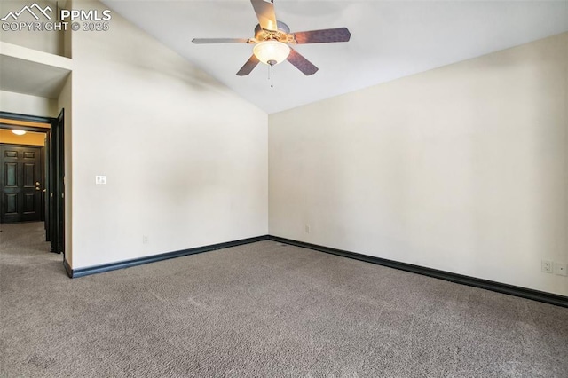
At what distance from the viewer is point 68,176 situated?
3.32 metres

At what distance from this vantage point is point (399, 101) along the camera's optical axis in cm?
353

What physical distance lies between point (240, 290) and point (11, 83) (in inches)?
158

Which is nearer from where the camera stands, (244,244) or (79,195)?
(79,195)

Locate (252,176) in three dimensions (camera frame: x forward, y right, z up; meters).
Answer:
(5.12, -0.60, 0.25)

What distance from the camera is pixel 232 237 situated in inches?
189

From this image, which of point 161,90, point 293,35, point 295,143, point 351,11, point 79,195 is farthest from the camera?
point 295,143

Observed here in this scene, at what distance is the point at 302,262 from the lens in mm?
3840

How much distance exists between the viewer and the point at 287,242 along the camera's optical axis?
197 inches

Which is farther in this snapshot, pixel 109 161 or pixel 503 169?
pixel 109 161

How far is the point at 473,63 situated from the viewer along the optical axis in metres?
2.95

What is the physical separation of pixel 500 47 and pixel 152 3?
389 centimetres

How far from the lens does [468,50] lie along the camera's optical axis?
112 inches

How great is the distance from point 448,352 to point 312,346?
897 millimetres

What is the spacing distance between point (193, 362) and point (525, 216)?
3.22 m

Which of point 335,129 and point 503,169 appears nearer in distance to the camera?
point 503,169

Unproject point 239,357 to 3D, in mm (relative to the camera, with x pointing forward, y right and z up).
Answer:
(1729, -289, -1084)

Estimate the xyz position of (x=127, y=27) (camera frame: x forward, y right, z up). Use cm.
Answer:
(358, -209, 215)

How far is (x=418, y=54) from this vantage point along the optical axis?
119 inches

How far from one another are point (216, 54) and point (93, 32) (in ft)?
4.85

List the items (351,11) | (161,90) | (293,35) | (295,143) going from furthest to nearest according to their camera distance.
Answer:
(295,143) → (161,90) → (351,11) → (293,35)

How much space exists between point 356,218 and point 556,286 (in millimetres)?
2149

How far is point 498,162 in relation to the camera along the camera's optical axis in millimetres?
2797
